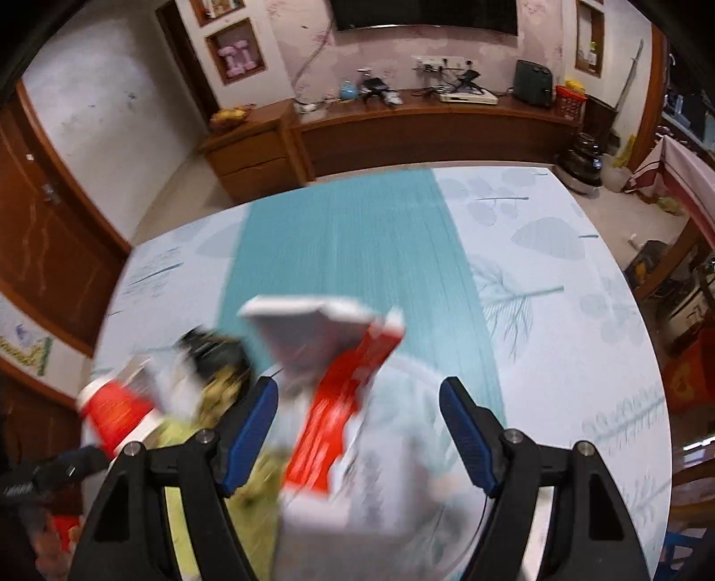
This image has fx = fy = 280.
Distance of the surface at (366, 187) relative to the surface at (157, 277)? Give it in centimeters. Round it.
Approximately 29 centimeters.

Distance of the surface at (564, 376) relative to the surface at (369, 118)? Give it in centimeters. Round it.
Approximately 139 centimeters.

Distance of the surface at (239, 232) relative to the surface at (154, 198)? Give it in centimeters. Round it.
Approximately 241 centimeters.

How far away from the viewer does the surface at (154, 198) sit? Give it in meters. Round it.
Approximately 1.78 meters.

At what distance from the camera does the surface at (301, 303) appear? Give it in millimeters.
Approximately 125 millimeters.

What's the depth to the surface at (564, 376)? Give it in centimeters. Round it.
Approximately 16 centimeters.

